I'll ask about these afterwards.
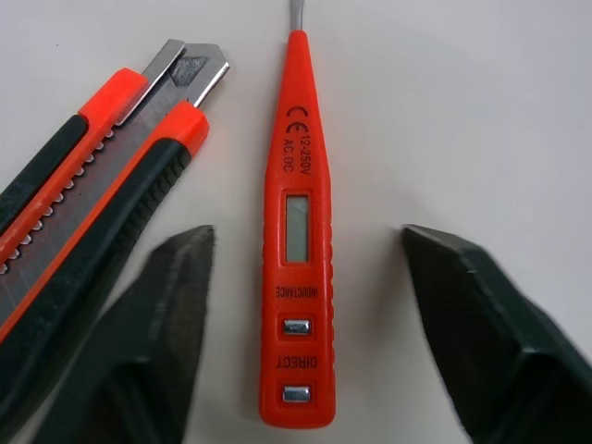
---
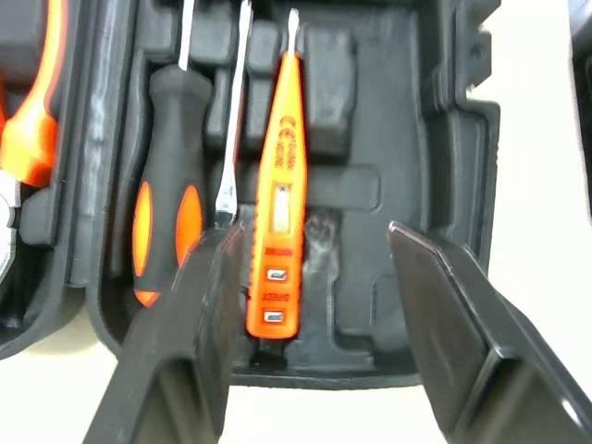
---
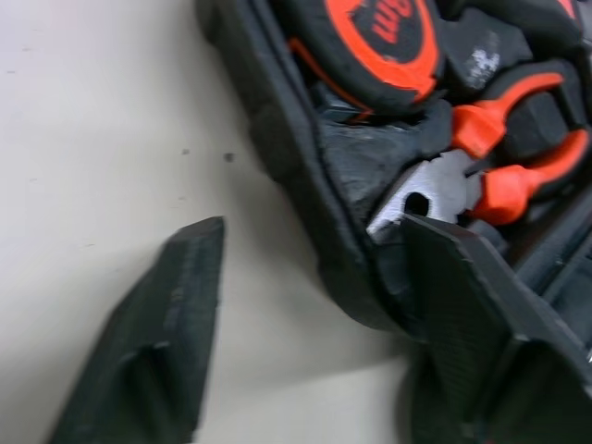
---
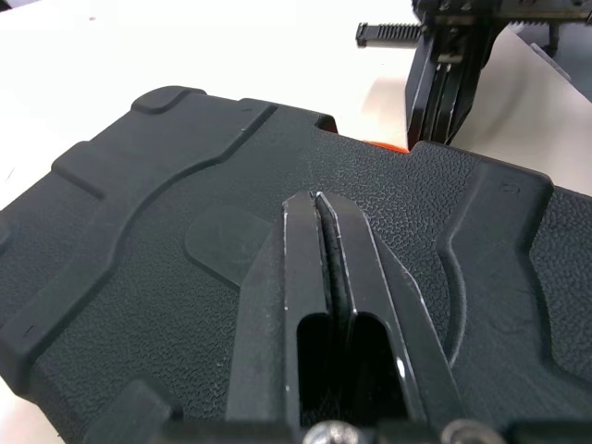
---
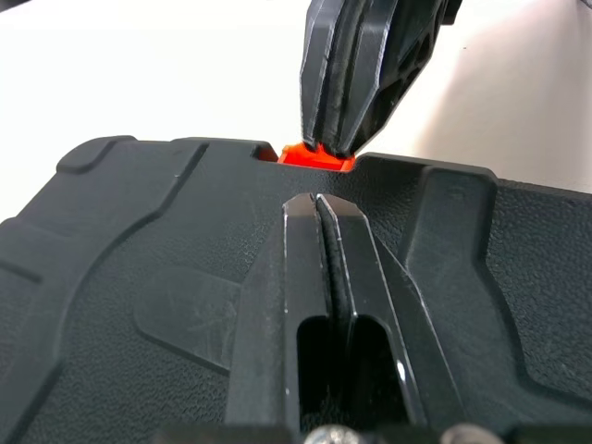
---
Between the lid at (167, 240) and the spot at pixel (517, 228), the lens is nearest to the spot at pixel (517, 228).
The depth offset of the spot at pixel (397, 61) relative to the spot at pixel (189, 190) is -4.5 cm.
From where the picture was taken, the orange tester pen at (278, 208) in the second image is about 14.0 cm away.
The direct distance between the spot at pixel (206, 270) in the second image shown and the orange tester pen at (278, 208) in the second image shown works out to 7.3 cm.
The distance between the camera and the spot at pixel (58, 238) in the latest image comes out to 14.6 cm.
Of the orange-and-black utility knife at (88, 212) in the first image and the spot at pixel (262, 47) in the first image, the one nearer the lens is the orange-and-black utility knife at (88, 212) in the first image.
